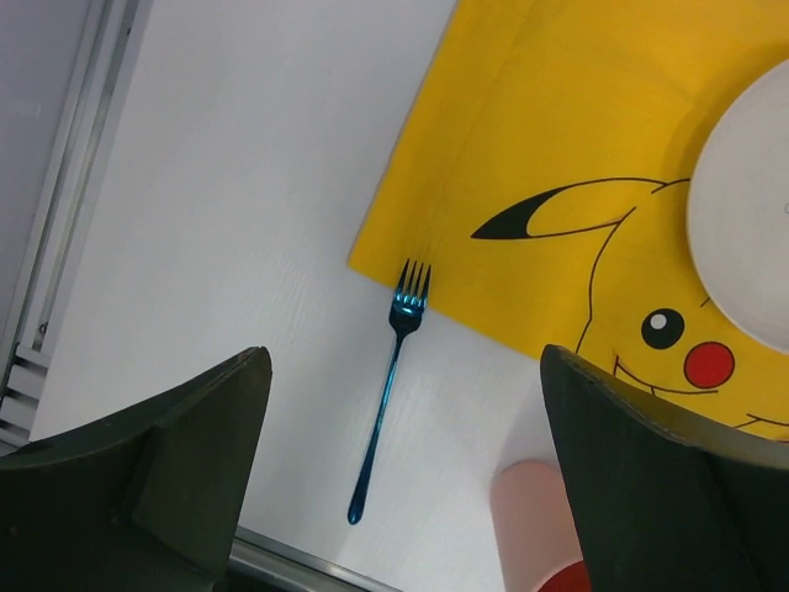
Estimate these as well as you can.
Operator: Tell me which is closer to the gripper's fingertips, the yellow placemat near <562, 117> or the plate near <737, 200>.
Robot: The yellow placemat.
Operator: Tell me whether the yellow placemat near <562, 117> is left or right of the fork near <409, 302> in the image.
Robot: Right.
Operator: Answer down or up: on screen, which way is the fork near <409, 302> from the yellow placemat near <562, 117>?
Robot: Down.
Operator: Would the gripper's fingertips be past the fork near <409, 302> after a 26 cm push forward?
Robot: Yes.
